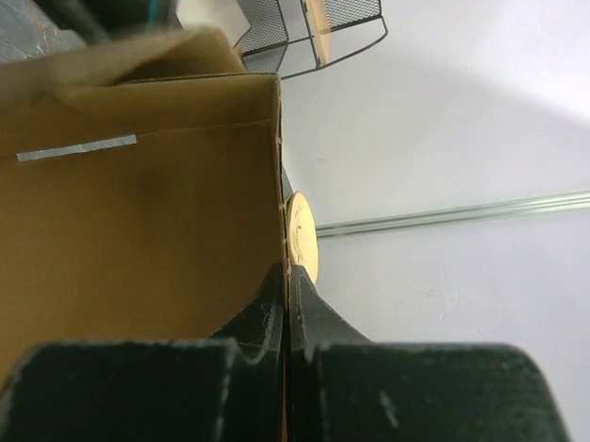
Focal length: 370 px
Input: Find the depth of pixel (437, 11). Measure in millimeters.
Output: 605 millimeters
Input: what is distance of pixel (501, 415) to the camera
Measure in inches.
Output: 1.2 inches
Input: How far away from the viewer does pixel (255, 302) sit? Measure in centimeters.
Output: 10.1 centimeters
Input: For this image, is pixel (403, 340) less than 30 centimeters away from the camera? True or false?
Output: false
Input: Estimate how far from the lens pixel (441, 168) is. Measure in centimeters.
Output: 81.2 centimeters
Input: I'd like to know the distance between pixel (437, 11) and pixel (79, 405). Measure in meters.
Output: 0.726 meters
